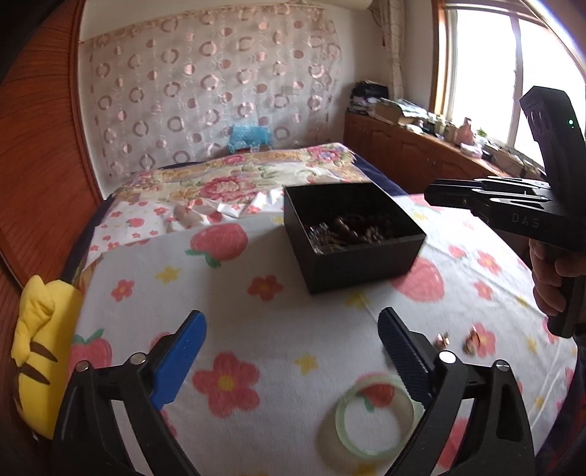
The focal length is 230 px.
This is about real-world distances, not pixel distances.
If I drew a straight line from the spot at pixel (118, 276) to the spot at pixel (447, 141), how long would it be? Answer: About 185.3 cm
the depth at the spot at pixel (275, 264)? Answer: About 25.1 cm
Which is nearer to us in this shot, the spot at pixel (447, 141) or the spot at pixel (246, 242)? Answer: The spot at pixel (246, 242)
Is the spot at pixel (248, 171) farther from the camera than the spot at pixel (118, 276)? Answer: Yes
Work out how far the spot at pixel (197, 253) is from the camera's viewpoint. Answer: About 26.1 cm
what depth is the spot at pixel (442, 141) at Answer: About 119.8 cm
